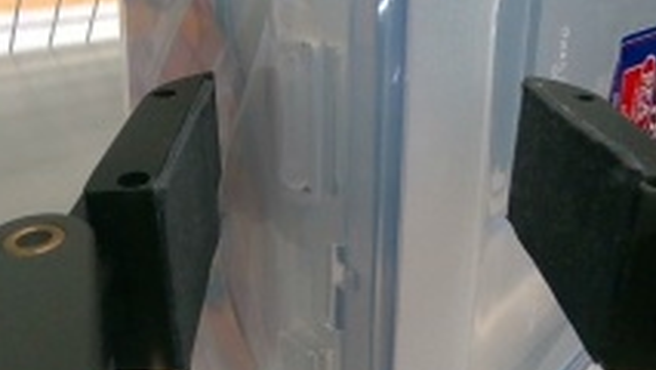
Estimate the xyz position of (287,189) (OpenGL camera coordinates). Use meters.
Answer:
(-0.007, -0.001, -0.116)

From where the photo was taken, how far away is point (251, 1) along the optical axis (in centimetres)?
11.8

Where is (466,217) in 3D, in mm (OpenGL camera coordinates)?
(28, -6, -136)

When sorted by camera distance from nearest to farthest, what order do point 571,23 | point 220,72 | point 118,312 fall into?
point 118,312 → point 220,72 → point 571,23

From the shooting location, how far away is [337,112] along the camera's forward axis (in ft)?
0.33

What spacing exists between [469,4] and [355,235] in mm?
45

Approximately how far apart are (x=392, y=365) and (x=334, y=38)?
0.183 feet

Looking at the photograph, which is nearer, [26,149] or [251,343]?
[251,343]

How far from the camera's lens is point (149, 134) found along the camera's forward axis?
9.2 cm

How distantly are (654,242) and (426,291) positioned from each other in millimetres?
53

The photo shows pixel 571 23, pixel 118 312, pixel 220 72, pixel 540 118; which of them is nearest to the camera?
pixel 118 312

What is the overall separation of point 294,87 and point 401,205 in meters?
0.03

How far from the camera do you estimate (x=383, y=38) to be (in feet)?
0.31

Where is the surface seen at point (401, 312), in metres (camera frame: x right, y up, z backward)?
(0.013, -0.023, -0.120)

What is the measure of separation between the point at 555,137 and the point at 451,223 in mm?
36

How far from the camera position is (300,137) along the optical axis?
107 mm

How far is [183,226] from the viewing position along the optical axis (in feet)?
0.29

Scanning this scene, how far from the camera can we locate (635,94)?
7.96 inches

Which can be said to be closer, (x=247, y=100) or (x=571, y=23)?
(x=247, y=100)

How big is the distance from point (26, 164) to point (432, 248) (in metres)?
0.28

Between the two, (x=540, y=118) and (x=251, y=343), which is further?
(x=251, y=343)

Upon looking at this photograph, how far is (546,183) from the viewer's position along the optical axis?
0.10m

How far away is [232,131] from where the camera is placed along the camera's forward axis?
13.2 cm
